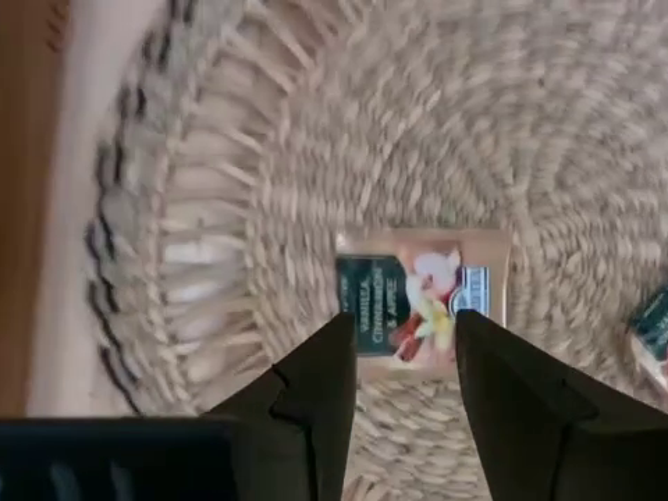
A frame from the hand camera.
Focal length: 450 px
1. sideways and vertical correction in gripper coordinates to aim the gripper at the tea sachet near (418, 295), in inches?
Right 0.4in, down 1.0in
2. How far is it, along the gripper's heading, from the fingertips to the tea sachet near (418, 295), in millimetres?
Approximately 79mm
